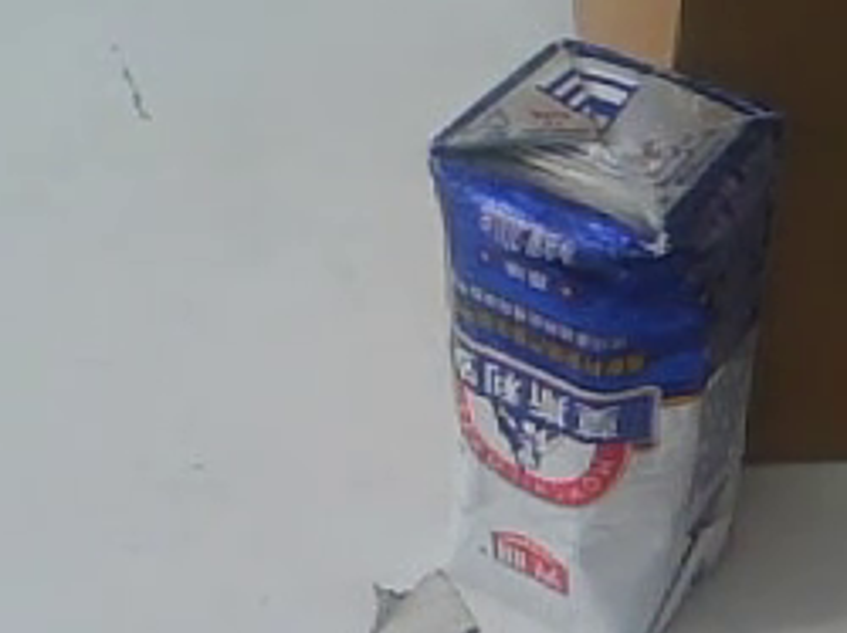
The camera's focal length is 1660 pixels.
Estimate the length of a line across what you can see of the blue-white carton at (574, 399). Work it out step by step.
Actual span ≈ 10.7 cm
Edges: (548, 625), (616, 53)
Span in the image = √((616 - 548)² + (625 - 53)²) = 576 px
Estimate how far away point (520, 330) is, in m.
0.27
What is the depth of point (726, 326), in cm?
27.8
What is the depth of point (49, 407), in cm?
36.6
